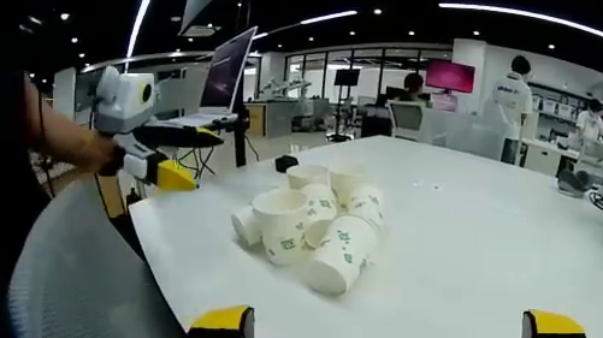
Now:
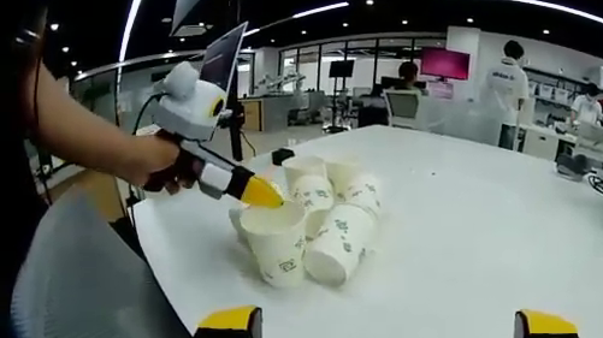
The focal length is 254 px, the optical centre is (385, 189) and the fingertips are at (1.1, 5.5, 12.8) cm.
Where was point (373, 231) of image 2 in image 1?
[375, 242]
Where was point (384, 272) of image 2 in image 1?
[384, 282]
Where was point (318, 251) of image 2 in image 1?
[319, 261]
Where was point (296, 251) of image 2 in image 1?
[298, 260]
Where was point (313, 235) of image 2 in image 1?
[315, 244]
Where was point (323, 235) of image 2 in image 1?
[325, 245]
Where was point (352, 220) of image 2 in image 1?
[354, 231]
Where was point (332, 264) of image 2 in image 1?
[333, 274]
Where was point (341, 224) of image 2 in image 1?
[343, 235]
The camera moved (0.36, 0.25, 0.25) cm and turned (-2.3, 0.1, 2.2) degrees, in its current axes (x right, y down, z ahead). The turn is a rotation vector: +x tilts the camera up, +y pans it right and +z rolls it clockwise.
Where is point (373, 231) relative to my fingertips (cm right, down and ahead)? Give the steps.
Same point in image 1: (375, 242)
Lens distortion: small
With the camera's turn undone = (375, 242) rotated by (2.3, -0.1, -2.2) degrees = (376, 232)
Disparity in x = 376 - 373 = 3 px, too small to triangulate
Depth ≈ 31.8 cm
Right of the camera = (x - centre x) × depth / focal length = (373 - 385) × 31.8 / 254 = -1.5 cm
Down from the camera = (y - centre y) × depth / focal length = (231 - 189) × 31.8 / 254 = 5.3 cm
From the fingertips = (right, down, depth) - fingertips = (-1.5, 5.3, 31.8) - (1.1, 5.5, 12.8) = (-2.6, -0.2, 19.0) cm
Is that point where the fingertips would close? no
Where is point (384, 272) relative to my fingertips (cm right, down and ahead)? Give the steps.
Same point in image 1: (384, 282)
Lens distortion: small
With the camera's turn undone = (384, 282) rotated by (2.3, -0.1, -2.2) degrees = (387, 271)
Disparity in x = 387 - 384 = 3 px, too small to triangulate
Depth ≈ 30.2 cm
Right of the camera ≈ -0.1 cm
Down from the camera ≈ 10.2 cm
From the fingertips = (right, down, depth) - fingertips = (-0.1, 10.2, 30.2) - (1.1, 5.5, 12.8) = (-1.2, 4.7, 17.4) cm
Is that point where the fingertips would close? no
